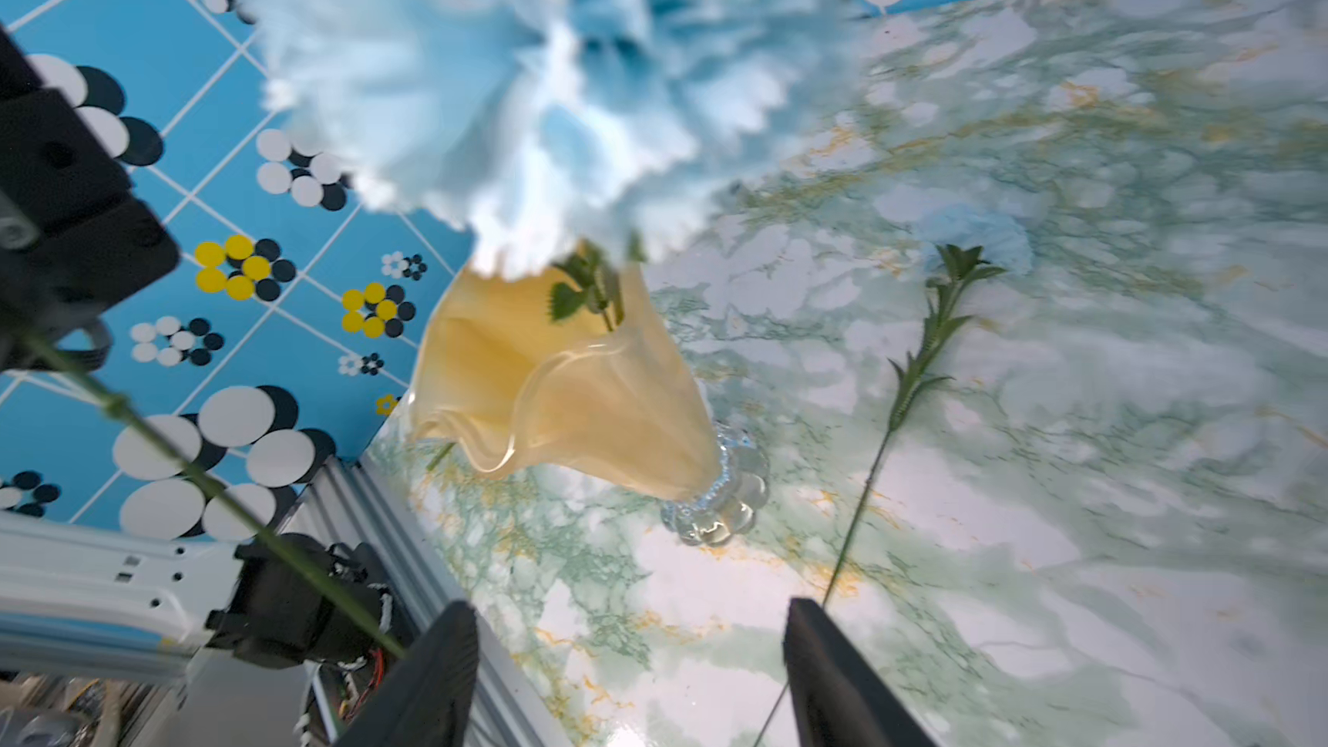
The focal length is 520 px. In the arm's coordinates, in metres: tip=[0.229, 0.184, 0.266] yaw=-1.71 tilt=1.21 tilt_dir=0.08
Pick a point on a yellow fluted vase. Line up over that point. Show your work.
Yellow fluted vase: pixel (529, 388)
Going straight down, the gripper lands at: (871, 736)
Error right in the picture ~ -0.065 m
Error up in the picture ~ 0.094 m
Picture right, in the arm's axes = (cos(yaw), sin(yaw)) = (cos(-1.71), sin(-1.71)) = (-0.139, -0.990)
Picture up, in the arm's axes = (-sin(yaw), cos(yaw)) = (0.990, -0.139)
Move = error right * picture right + error up * picture up = -0.065 * (-0.139, -0.990) + 0.094 * (0.990, -0.139) = (0.102, 0.051) m
Goal = tip + move = (0.229, 0.184) + (0.102, 0.051) = (0.331, 0.235) m
Length of the move = sqrt(0.102**2 + 0.051**2) = 0.114 m
Lined up to begin with (within 0.02 m)? 0.114 >= 0.02, so no
